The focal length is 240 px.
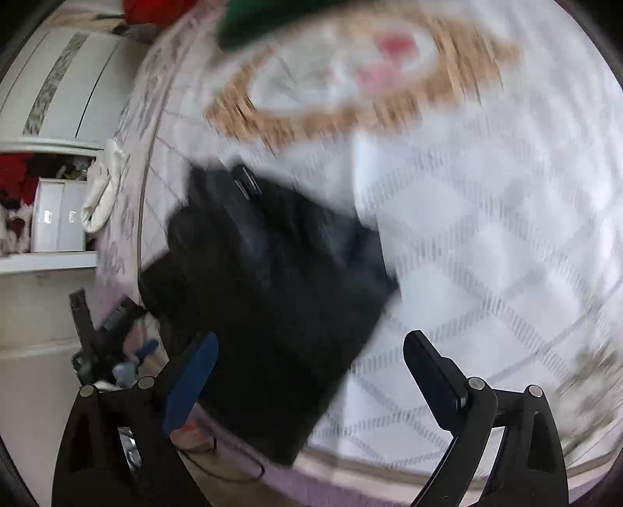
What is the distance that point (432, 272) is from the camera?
16.6 centimetres

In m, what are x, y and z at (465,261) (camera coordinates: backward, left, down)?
(-0.153, -0.112, 0.000)

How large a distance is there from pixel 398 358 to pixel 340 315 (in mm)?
61

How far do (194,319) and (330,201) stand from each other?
195 mm

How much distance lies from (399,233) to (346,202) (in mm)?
51

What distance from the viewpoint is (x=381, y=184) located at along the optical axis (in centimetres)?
18.1

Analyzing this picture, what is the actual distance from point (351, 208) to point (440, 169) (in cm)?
8.1

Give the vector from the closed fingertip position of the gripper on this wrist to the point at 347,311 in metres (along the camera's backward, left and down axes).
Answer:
(-0.051, -0.025, 0.001)

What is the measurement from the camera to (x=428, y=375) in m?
0.079

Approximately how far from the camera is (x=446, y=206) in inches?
6.21

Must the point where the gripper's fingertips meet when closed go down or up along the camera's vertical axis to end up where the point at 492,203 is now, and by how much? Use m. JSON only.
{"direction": "up", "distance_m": 0.079}

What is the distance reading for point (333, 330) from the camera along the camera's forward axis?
18.2cm

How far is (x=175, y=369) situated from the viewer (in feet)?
0.238

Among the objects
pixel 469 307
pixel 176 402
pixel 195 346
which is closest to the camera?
pixel 176 402

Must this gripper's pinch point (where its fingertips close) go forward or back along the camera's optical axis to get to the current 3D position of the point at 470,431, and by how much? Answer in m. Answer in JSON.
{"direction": "back", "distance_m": 0.087}

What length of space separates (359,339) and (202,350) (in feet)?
0.403

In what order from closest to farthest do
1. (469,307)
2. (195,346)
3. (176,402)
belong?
(176,402) → (195,346) → (469,307)

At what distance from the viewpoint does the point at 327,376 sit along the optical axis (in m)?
0.182

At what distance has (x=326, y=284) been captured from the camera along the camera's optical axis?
0.184 meters

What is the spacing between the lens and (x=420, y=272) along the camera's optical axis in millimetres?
170

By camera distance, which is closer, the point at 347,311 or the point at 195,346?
the point at 195,346

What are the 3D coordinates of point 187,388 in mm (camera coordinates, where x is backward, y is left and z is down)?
(-73, 47, 47)

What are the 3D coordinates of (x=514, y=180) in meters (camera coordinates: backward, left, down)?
(-0.128, -0.151, -0.060)

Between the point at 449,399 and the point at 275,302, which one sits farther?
the point at 275,302

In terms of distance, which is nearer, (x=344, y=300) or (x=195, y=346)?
(x=195, y=346)

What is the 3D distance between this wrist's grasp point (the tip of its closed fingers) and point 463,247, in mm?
121

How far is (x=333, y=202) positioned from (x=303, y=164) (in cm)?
4.9
